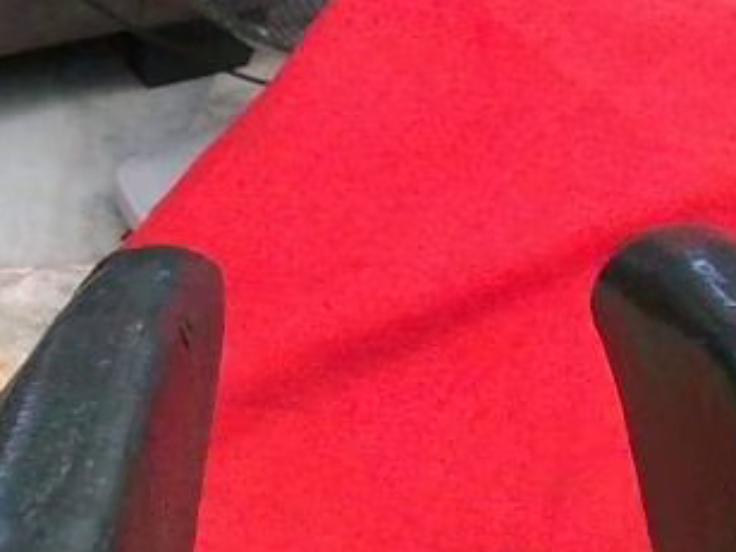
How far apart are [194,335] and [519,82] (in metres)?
0.217

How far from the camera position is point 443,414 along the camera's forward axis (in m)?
0.263

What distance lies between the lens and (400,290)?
0.906 feet

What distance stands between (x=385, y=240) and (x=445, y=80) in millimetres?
54

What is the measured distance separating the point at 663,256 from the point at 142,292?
0.050 metres

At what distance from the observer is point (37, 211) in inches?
31.01

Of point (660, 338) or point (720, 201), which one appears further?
point (720, 201)

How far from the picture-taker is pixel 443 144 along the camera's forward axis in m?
0.289

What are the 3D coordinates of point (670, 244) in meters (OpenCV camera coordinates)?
(0.030, -0.003, 0.098)

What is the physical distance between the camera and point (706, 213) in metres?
0.246

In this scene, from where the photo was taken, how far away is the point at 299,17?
0.553 meters

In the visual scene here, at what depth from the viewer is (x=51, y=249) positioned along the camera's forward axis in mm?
763

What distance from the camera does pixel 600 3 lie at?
0.931 ft

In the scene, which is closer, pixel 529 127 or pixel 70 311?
pixel 70 311

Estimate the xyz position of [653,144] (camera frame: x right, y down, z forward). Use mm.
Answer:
(77, -36, 262)

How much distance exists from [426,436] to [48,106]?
0.715 meters

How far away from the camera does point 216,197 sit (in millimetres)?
312

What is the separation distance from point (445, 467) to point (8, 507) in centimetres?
20.6

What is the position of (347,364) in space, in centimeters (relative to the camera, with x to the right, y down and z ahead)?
(-0.6, 2.5, 27.6)

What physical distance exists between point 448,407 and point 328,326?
0.043 metres
